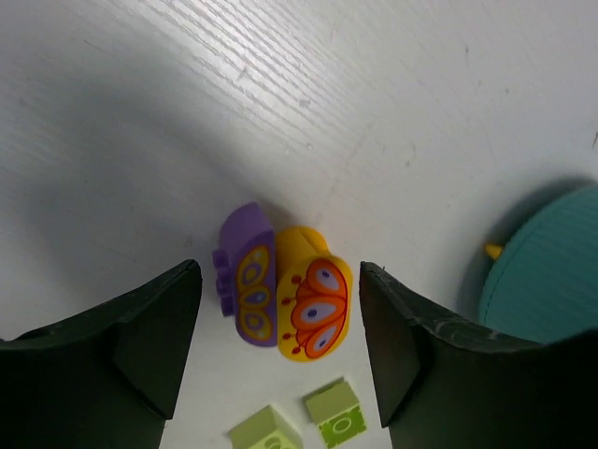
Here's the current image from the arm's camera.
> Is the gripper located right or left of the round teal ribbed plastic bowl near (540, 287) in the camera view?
left
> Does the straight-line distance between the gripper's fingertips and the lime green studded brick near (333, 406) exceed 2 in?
yes
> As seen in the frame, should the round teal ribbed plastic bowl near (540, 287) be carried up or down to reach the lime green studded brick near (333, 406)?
down
